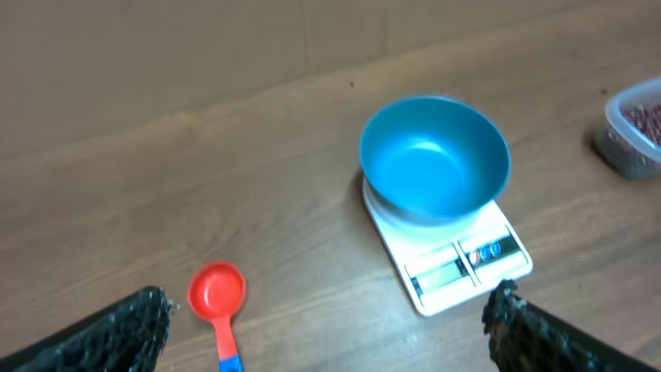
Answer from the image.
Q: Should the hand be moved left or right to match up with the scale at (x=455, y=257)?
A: Right
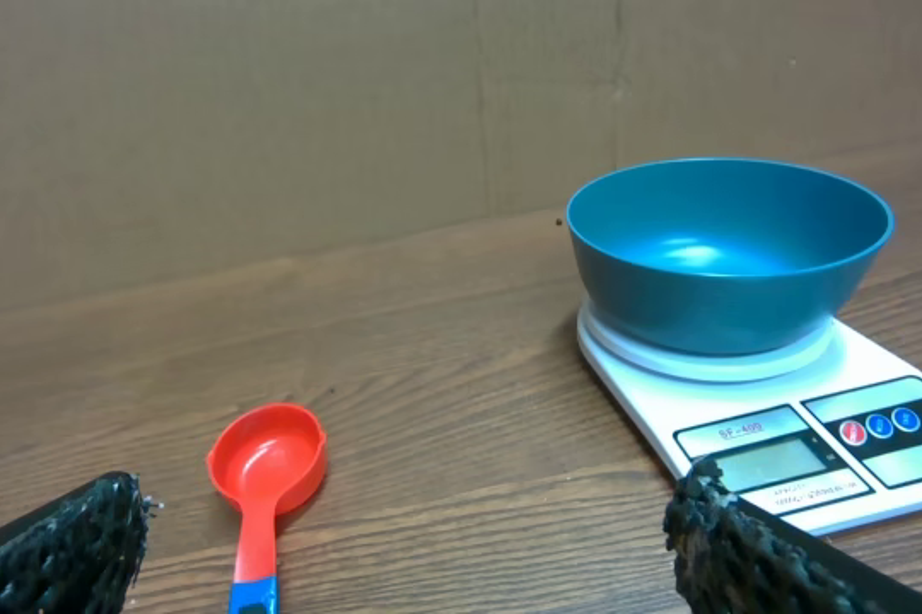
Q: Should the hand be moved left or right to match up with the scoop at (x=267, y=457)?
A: Left
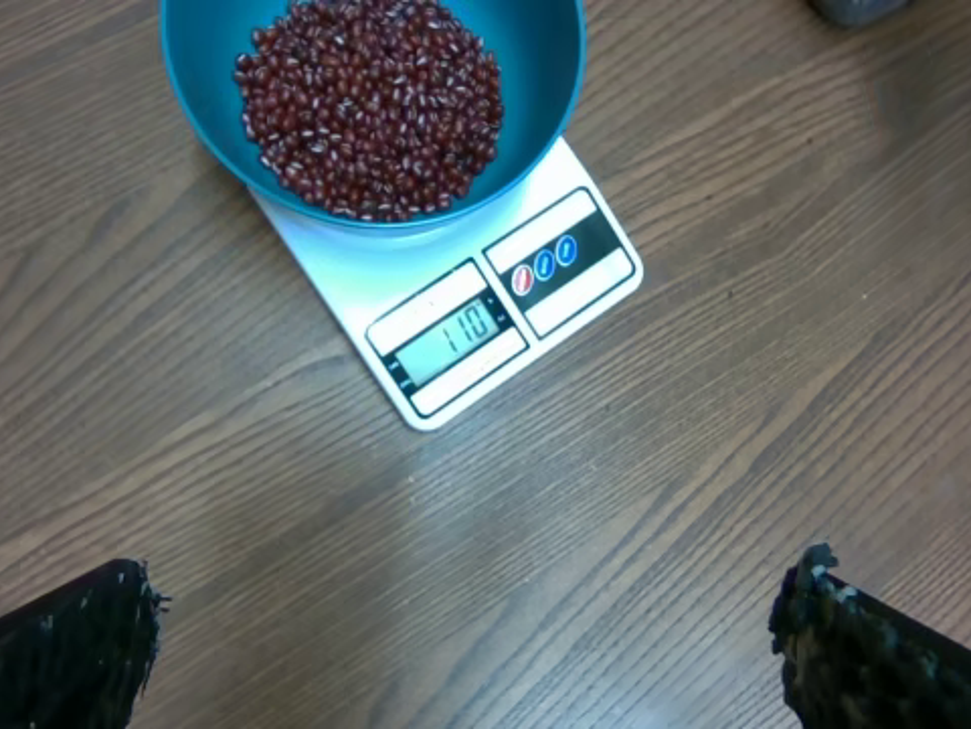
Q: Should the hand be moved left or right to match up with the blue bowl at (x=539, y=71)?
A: Right
